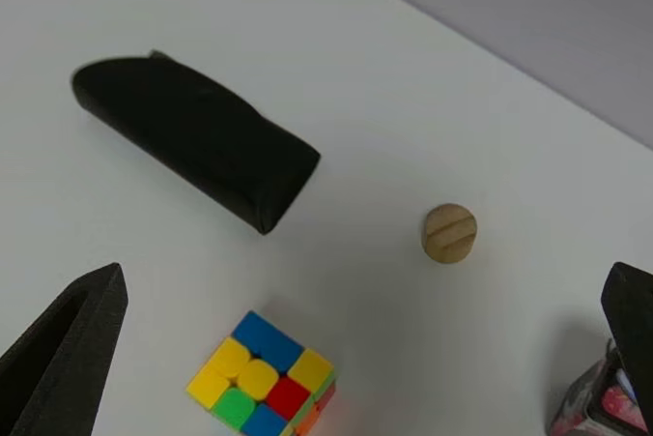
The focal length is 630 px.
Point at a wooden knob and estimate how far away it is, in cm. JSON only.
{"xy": [451, 220], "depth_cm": 39.7}
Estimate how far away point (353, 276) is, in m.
0.410
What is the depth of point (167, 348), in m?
0.399
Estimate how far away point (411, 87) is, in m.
0.467
